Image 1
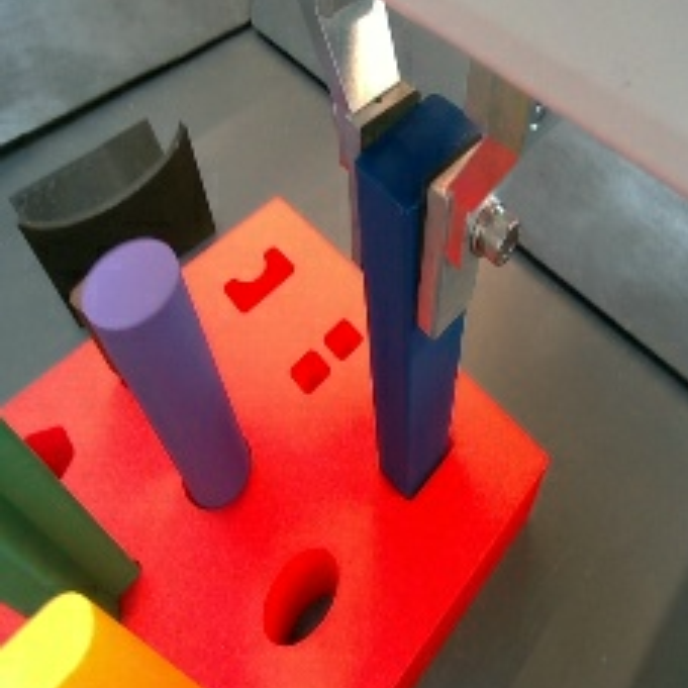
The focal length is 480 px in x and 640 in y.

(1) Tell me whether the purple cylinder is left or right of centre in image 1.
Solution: left
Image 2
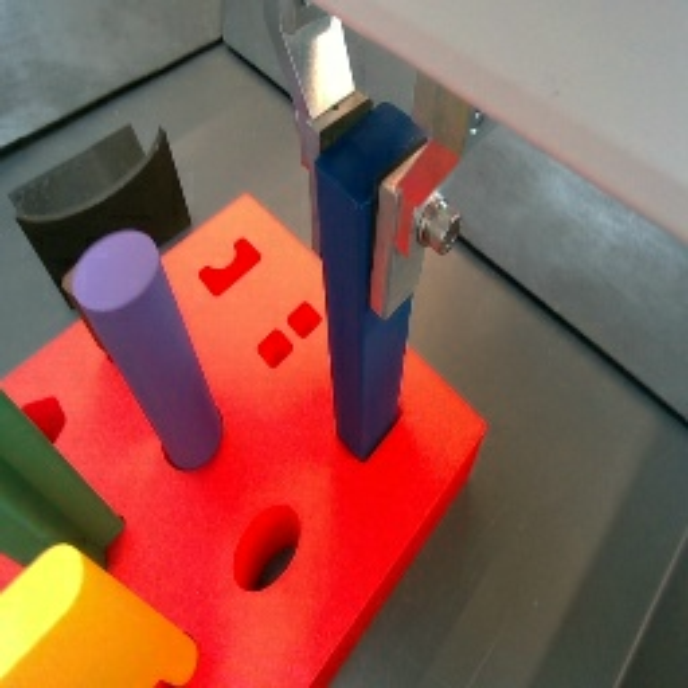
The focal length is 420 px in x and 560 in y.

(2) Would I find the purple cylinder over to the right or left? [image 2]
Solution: left
